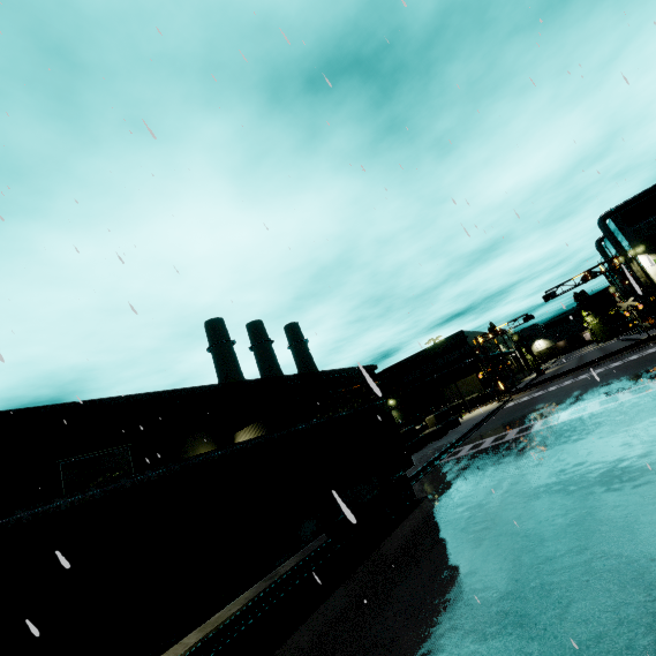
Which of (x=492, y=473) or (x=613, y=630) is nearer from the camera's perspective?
(x=613, y=630)

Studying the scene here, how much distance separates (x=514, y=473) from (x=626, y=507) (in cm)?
574

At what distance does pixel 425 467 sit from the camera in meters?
20.4

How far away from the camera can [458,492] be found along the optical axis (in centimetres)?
1310

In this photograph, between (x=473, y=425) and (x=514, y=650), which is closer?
(x=514, y=650)

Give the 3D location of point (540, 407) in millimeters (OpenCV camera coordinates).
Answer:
(15051, 5589, 25531)

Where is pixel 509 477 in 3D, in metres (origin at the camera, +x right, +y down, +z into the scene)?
(6.07, 4.97, 12.20)

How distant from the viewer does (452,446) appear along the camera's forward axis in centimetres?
2425

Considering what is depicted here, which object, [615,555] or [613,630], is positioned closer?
[613,630]

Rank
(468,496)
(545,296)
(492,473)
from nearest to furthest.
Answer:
(468,496) < (492,473) < (545,296)

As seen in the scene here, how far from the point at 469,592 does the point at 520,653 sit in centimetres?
196

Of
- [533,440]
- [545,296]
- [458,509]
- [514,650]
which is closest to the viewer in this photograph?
[514,650]

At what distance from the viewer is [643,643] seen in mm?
3984

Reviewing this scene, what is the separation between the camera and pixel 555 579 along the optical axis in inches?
228

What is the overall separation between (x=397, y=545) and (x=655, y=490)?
20.7 feet

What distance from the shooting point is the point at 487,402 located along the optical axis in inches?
1844

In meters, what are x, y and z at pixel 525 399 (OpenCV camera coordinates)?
(19.56, 7.02, 35.71)

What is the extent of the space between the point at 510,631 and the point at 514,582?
1238mm

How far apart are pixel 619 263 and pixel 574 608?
42153 millimetres

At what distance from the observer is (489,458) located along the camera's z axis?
16465 millimetres

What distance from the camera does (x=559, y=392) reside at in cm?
2923

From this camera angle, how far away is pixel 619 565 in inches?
213

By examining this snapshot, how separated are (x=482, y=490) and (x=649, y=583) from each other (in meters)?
7.64
